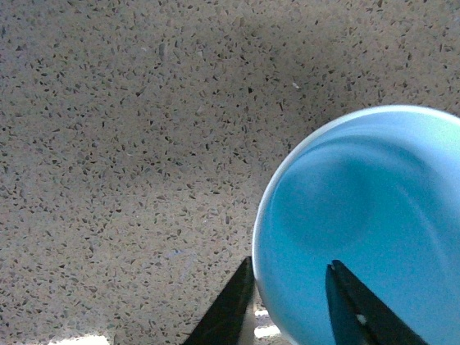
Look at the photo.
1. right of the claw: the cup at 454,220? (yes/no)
Yes
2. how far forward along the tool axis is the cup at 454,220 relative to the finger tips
19 millimeters
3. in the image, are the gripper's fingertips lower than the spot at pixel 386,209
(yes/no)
Yes
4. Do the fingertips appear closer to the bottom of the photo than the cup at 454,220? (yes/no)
Yes
